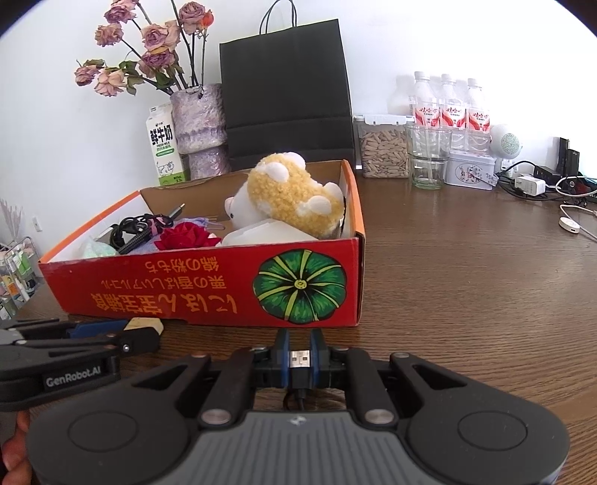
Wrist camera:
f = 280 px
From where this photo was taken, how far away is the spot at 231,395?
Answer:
roughly 64mm
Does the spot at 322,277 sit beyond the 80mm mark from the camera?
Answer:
yes
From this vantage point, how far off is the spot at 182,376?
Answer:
roughly 71mm
